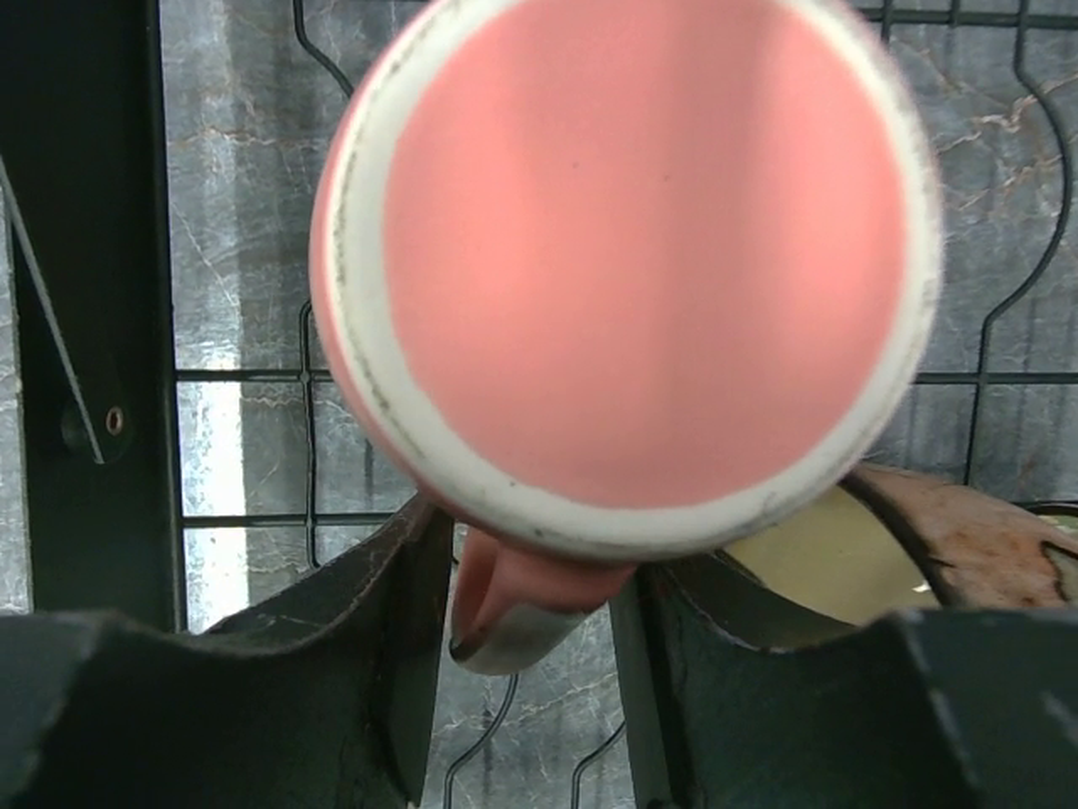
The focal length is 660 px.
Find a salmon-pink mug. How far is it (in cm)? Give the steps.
Position in the image: (627, 243)
Edges: (344, 392), (928, 141)
Apparent size = sqrt((928 - 344)**2 + (392 - 141)**2) = 636 px
True size ~ 6.2 cm
Depth = focal length * true size / apparent size = 660 * 6.2 / 636 = 6.4 cm
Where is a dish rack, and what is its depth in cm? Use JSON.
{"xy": [85, 152], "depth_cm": 12.4}
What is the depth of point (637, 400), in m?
0.061
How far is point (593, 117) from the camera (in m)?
0.064
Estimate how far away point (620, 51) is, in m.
0.065
